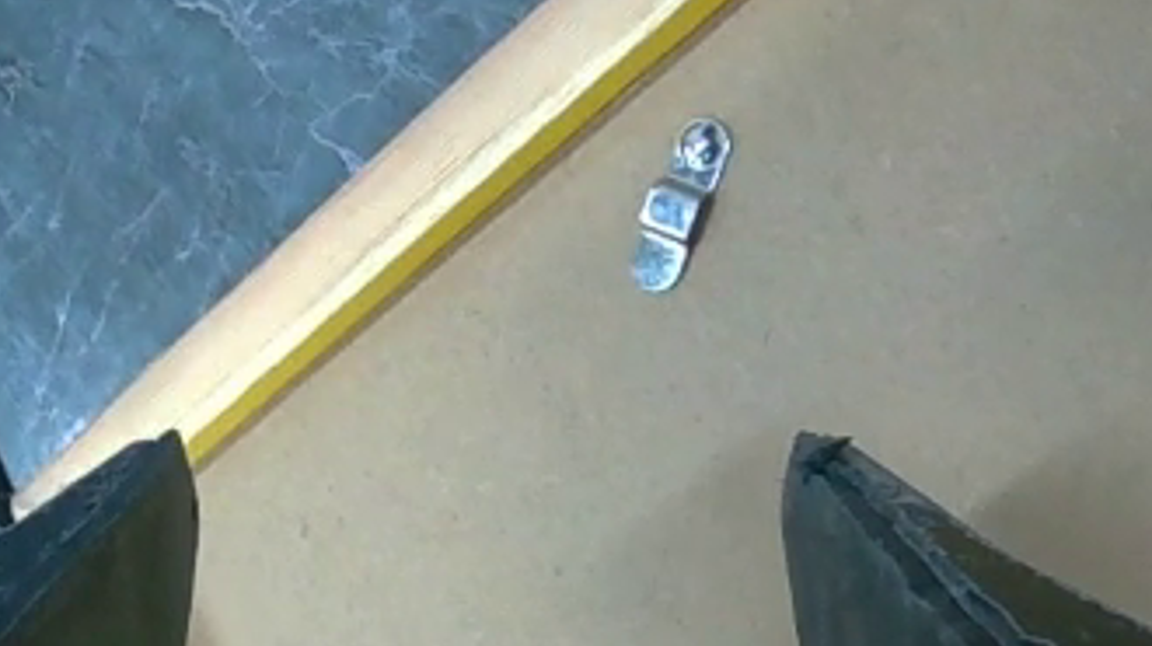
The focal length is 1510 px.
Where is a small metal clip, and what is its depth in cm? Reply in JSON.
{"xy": [678, 193], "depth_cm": 20.0}
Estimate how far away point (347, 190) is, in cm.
23.0
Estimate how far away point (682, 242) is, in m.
0.199
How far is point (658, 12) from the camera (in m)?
0.196
